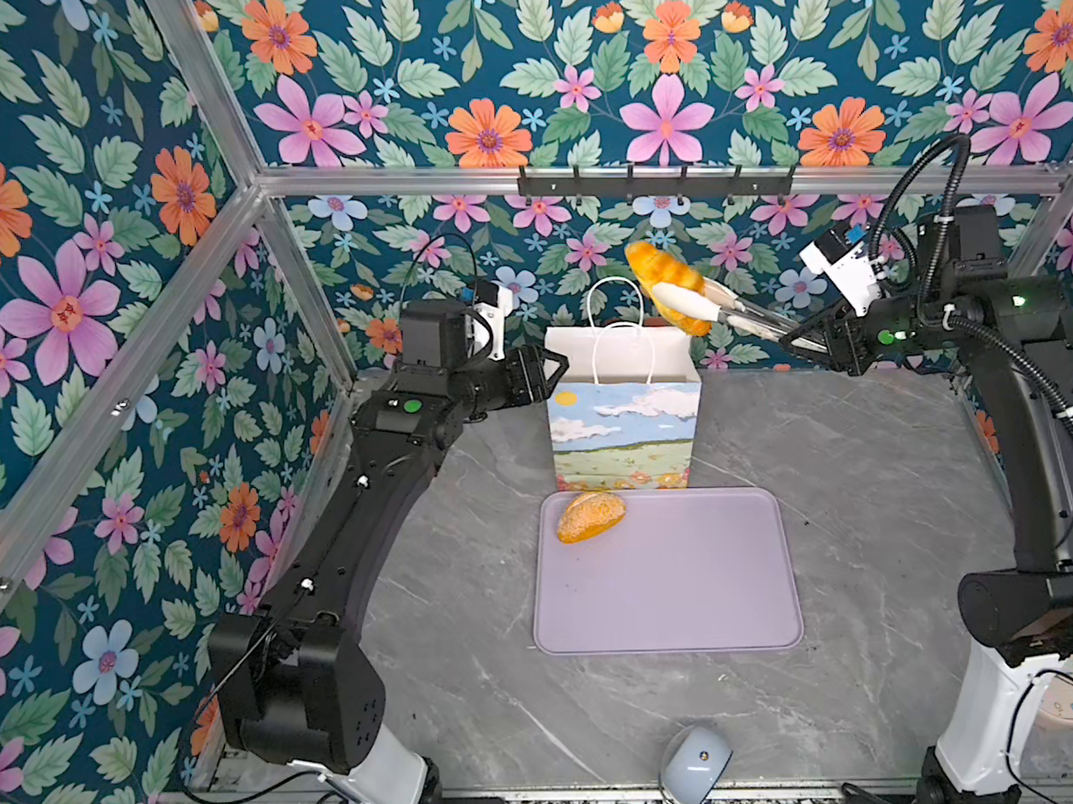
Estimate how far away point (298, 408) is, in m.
1.13
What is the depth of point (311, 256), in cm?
106.8
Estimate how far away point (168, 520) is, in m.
0.82
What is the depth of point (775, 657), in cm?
89.4
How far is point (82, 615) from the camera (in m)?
0.69
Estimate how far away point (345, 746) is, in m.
0.46
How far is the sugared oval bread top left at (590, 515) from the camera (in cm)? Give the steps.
Edges: (558, 531), (623, 499)
Real size ~ 11.4 cm
Apparent size = sqrt((623 - 558)**2 + (531 - 499)**2) = 72 px
Focal length ~ 640 px
Distance = focal length * real size / apparent size = 640 * 11.4 / 72 = 101.3 cm
